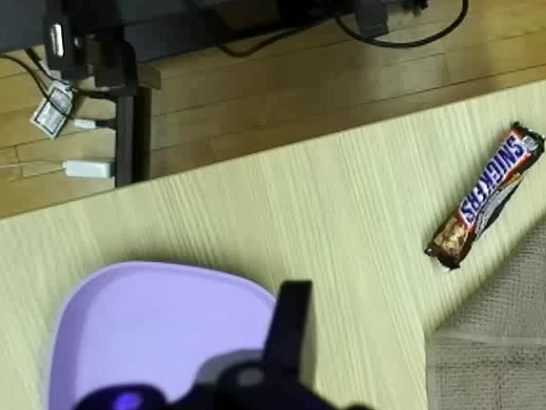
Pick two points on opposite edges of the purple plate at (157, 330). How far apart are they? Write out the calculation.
True span ~ 17.0 cm
Edge pixels: (48, 368), (262, 287)
Span in pixels = sqrt((262 - 48)**2 + (368 - 287)**2) = 229 px
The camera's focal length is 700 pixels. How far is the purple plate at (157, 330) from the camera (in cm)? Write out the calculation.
Depth = focal length * true span / span in pixels = 700 * 17.0 / 229 = 52.0 cm
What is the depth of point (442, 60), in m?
1.275
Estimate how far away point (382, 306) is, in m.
0.572
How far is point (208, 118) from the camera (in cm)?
125.2
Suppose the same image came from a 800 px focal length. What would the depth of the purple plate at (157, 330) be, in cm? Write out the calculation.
Depth = focal length * true span / span in pixels = 800 * 17.0 / 229 = 59.4 cm
